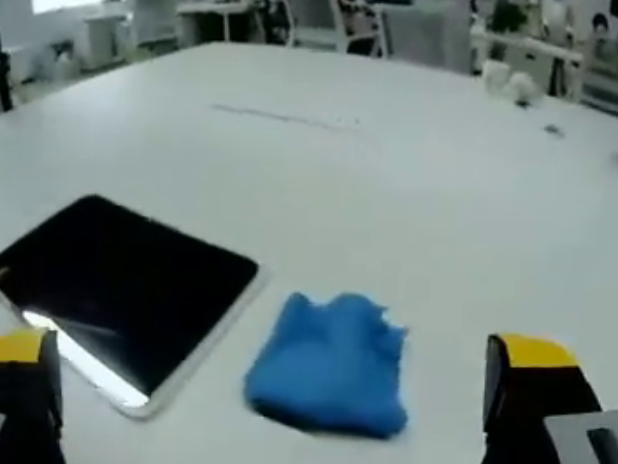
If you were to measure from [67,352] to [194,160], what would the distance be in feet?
0.984

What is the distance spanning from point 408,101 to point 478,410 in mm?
641

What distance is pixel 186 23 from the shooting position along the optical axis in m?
3.389

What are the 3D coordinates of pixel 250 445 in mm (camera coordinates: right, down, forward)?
(-28, 123, 185)

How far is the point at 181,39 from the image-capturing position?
332.8 centimetres

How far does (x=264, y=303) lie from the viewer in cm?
27.4

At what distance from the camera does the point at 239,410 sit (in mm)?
203

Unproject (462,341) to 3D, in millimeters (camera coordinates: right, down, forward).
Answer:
(115, 84, 251)

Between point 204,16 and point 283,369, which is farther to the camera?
point 204,16

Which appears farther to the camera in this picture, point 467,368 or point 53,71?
point 53,71

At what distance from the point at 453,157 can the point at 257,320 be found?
38.4 cm

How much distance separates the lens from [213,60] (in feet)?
3.159

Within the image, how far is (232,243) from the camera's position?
32.6 centimetres

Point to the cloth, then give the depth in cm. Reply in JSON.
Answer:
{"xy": [336, 361], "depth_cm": 22.3}

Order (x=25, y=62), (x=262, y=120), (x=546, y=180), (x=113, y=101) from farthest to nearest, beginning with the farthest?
1. (x=25, y=62)
2. (x=113, y=101)
3. (x=262, y=120)
4. (x=546, y=180)

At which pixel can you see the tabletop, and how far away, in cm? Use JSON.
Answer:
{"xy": [446, 181], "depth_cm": 44.0}

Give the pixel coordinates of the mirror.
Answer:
(123, 289)

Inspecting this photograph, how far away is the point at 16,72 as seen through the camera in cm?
341.7

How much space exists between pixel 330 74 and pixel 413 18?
1.093 m

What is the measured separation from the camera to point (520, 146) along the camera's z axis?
55.7cm
